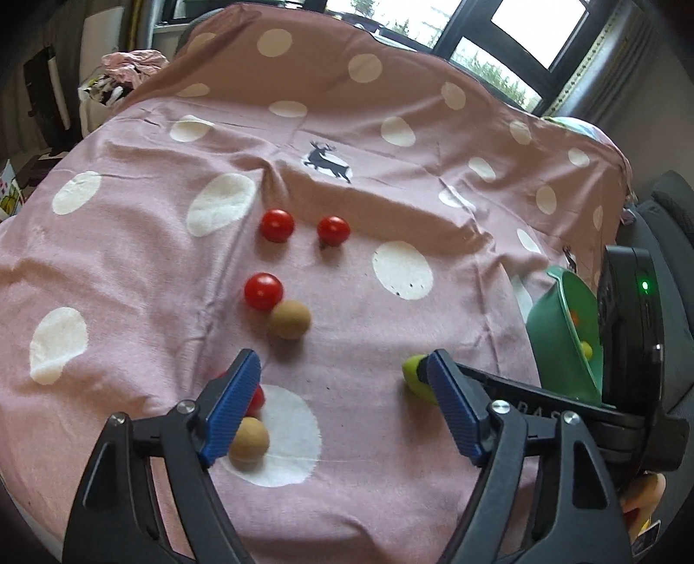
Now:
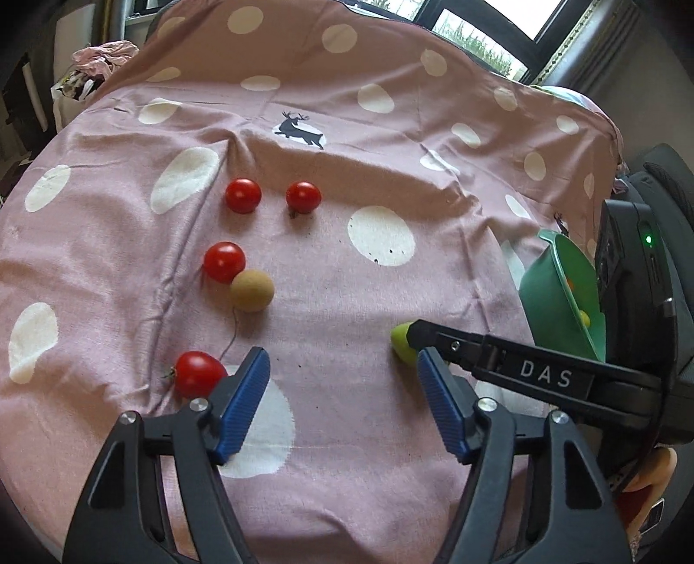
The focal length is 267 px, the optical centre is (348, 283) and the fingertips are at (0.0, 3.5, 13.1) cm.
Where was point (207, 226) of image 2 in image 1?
[244, 253]
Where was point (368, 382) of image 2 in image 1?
[388, 404]
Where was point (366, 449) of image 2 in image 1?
[383, 464]
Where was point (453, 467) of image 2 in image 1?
[461, 482]
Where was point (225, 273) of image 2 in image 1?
[265, 303]
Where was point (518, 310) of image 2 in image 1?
[525, 342]
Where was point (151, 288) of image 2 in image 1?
[193, 309]
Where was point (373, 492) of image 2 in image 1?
[389, 502]
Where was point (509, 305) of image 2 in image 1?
[516, 338]
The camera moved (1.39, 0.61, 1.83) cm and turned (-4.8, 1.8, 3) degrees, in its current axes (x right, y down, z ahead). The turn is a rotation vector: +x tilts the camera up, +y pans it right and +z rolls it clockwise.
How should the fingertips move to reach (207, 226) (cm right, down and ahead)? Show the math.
Match in image 1: (244, 253)
Lens distortion: too large to triangulate
Depth ≈ 16.5 cm
Right of the camera ≈ -9.8 cm
Down from the camera ≈ -4.0 cm
Offset = (right, down, depth) − fingertips = (-9.8, -4.0, 16.5) − (0.0, 3.5, 13.1) = (-9.8, -7.5, 3.4) cm
Between the fingers? no
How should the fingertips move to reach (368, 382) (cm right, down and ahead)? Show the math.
Match in image 1: (388, 404)
Lens distortion: too large to triangulate
Depth ≈ 16.3 cm
Right of the camera ≈ 1.3 cm
Down from the camera ≈ 6.3 cm
Offset = (right, down, depth) − fingertips = (1.3, 6.3, 16.3) − (0.0, 3.5, 13.1) = (1.3, 2.8, 3.2) cm
Between the fingers? no
